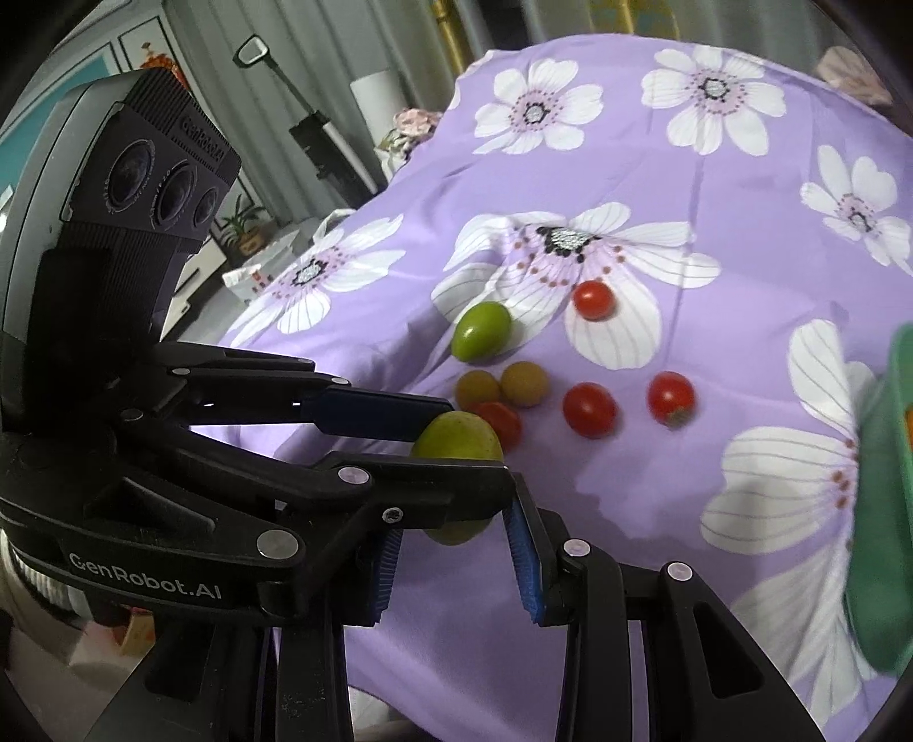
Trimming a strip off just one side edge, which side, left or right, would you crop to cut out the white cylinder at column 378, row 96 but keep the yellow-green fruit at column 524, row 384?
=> left
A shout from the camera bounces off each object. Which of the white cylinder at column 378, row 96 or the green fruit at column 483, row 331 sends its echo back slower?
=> the white cylinder
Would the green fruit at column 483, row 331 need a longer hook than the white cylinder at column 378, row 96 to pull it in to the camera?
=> no
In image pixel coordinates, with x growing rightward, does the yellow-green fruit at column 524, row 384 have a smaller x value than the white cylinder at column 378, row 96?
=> no
